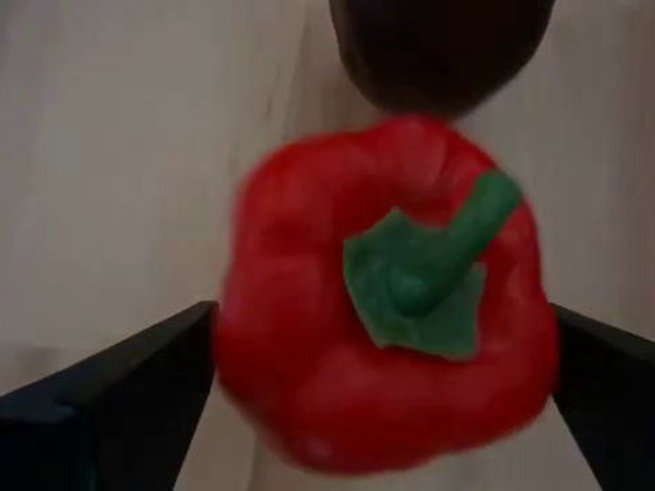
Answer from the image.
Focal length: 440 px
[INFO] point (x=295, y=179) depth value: 8.3 cm
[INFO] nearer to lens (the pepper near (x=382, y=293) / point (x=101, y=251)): the pepper near (x=382, y=293)
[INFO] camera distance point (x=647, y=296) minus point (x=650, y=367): 8.4 cm
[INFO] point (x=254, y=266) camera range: 8.1 cm
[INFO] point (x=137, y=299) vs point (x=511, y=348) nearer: point (x=511, y=348)
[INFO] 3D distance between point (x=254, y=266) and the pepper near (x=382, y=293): 2.4 cm
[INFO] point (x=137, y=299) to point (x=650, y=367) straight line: 14.3 cm
